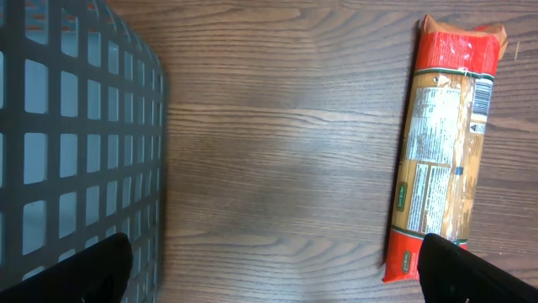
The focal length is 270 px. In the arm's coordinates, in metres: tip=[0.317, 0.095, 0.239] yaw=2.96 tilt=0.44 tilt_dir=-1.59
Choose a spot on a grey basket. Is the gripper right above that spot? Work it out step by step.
Grey basket: at (82, 87)
Where the gripper would land: (284, 175)
Offset right in the picture ≈ -0.139 m
Offset up in the picture ≈ 0.076 m
Picture right, in the arm's axes = (cos(yaw), sin(yaw)) = (cos(2.96), sin(2.96)) = (-0.984, 0.181)
Picture up, in the arm's axes = (-sin(yaw), cos(yaw)) = (-0.181, -0.984)
Move = offset right * picture right + offset up * picture up = -0.139 * (-0.984, 0.181) + 0.076 * (-0.181, -0.984) = (0.123, -0.100) m
Target = tip + move = (0.317, 0.095) + (0.123, -0.100) = (0.440, -0.005) m
Length of the move = sqrt(0.123^2 + (-0.100)^2) = 0.159 m
Lined up (within 0.02 m)? 0.159 >= 0.02, so no
